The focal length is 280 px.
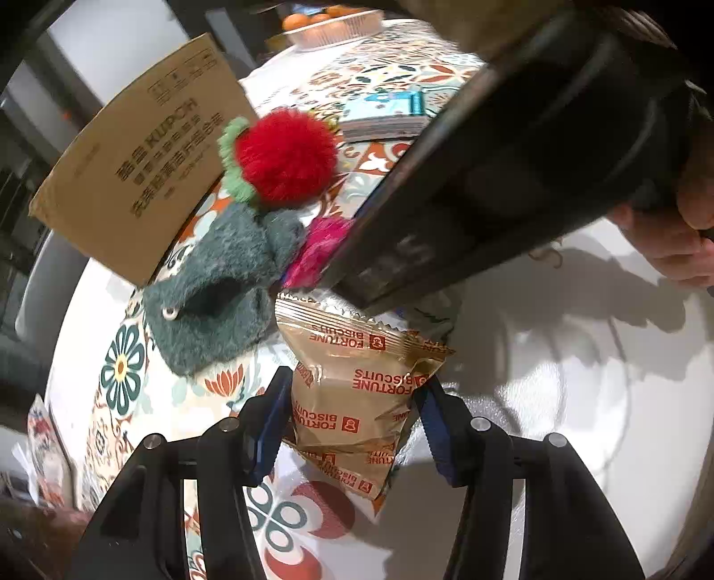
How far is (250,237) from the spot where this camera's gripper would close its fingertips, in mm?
91

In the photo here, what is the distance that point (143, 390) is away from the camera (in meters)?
0.17

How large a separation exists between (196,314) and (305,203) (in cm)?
11.1

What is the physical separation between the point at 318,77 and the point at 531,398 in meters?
0.48

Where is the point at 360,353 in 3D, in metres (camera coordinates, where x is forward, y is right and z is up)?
(0.096, 0.002, -0.018)

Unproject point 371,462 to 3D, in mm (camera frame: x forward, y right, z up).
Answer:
(101, 8, -67)

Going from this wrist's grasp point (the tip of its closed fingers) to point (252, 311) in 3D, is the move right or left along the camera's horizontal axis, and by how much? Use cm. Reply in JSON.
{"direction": "left", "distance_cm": 5.0}

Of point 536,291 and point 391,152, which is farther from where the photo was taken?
point 391,152

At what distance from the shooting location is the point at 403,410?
0.324 ft

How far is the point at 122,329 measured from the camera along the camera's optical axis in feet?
0.68

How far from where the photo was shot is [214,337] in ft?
0.48

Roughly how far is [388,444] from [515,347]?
77 millimetres

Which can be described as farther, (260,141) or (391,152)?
(391,152)

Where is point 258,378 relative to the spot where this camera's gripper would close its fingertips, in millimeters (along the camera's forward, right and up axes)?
(16, -54, -8)

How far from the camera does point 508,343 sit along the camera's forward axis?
0.12 metres

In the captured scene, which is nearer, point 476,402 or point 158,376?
point 476,402

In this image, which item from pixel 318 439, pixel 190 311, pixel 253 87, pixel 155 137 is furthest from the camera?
pixel 253 87

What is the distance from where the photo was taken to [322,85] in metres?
0.30

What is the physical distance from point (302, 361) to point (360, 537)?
0.10 m

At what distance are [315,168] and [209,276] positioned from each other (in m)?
0.10

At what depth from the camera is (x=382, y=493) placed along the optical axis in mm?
107

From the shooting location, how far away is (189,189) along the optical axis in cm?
21.8

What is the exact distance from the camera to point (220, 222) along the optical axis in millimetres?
150

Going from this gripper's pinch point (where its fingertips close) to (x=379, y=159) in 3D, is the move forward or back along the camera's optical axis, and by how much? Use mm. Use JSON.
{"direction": "forward", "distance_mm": 64}

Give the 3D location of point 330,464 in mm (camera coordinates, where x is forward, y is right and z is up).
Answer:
(100, -10, -67)

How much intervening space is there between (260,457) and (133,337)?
0.727 ft

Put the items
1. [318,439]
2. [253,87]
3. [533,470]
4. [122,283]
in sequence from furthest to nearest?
[253,87]
[122,283]
[318,439]
[533,470]
